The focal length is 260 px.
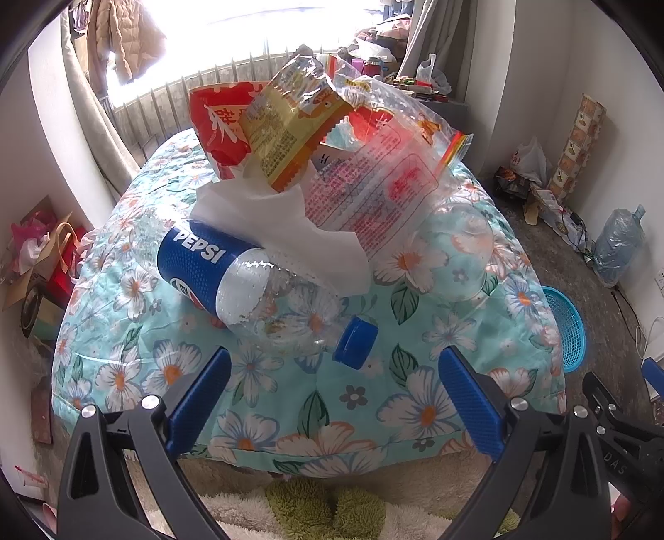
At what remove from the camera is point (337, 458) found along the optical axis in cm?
15.2

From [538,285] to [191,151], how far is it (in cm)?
58.6

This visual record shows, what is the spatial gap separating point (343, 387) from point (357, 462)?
6.3 centimetres

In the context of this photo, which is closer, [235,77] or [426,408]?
[426,408]

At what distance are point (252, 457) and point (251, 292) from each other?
4.85 inches

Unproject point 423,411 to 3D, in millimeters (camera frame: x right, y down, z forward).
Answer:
(65, 95, 159)

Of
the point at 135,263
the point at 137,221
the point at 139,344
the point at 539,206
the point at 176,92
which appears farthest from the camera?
the point at 176,92

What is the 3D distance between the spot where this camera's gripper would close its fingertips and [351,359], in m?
0.024

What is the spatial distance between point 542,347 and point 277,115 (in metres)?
0.299

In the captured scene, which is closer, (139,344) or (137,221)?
(139,344)

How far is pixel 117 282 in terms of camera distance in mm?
216

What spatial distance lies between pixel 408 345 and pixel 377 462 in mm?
95

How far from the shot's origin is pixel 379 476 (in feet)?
0.550

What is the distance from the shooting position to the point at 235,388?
16.1 cm

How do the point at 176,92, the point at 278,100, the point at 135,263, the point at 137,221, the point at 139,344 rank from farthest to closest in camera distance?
the point at 176,92, the point at 137,221, the point at 135,263, the point at 139,344, the point at 278,100

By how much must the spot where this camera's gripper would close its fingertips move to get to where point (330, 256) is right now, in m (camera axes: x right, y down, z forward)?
(-0.001, -0.050, 0.036)

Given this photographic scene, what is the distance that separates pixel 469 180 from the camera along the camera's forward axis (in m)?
0.299

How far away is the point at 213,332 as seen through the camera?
18.3 centimetres

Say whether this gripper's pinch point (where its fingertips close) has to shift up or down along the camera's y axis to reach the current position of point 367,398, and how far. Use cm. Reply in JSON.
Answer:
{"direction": "down", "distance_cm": 4.8}

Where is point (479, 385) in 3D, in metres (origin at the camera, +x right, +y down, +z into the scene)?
(0.052, 0.037, 0.075)

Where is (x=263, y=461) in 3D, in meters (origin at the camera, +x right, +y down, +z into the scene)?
(-0.051, 0.134, 0.149)

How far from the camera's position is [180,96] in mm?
1447

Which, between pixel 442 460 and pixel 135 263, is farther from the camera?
pixel 135 263

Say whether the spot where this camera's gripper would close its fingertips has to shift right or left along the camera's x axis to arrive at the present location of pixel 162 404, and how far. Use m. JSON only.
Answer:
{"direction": "left", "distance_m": 0.053}

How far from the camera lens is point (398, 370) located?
17.4cm

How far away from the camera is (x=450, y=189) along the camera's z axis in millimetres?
183

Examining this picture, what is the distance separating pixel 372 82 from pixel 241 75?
219.0 cm
